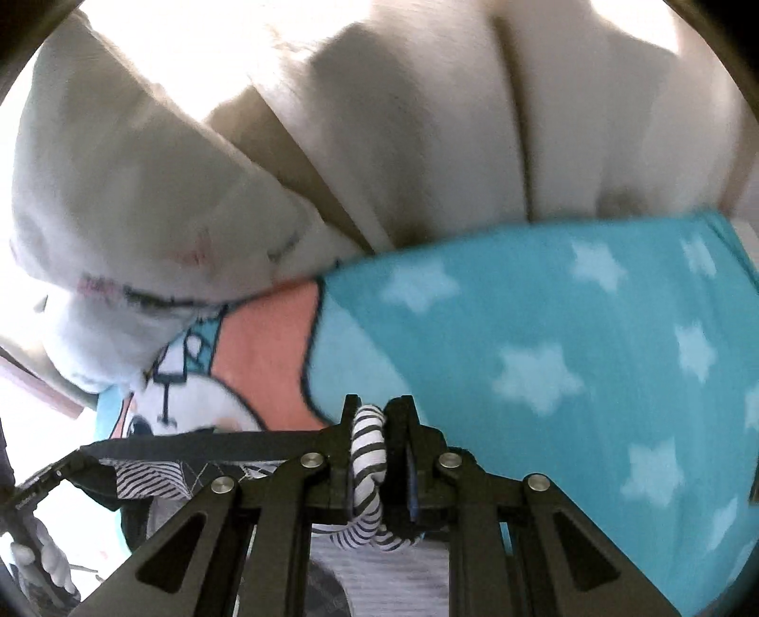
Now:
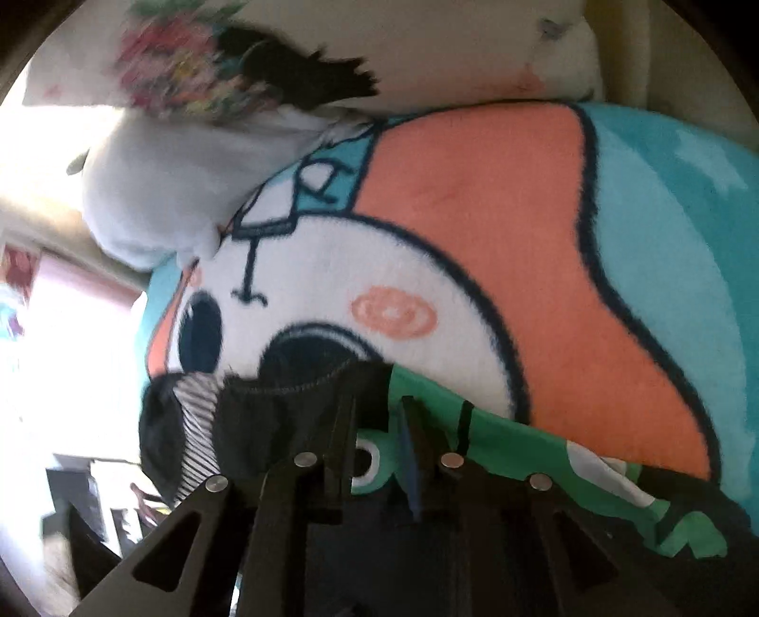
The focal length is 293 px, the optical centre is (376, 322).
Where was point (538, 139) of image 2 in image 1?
[290, 320]
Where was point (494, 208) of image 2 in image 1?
[263, 371]
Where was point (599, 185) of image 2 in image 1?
[314, 345]
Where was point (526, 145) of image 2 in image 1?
[283, 326]
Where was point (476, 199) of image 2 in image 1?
[257, 366]
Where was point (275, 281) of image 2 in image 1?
[179, 413]
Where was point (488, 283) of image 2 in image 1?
[259, 411]
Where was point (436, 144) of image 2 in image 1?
[244, 329]
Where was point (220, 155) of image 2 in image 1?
[139, 329]
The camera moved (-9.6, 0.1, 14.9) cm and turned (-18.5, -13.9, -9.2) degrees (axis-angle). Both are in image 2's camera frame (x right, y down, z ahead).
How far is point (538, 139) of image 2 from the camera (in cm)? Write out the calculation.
In image 1: (290, 320)
Lens distortion: too large to triangulate
Depth ≈ 11.7 cm
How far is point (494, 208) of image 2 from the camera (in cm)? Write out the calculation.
In image 1: (263, 371)
Lens distortion: too large to triangulate
Depth ≈ 12.4 cm
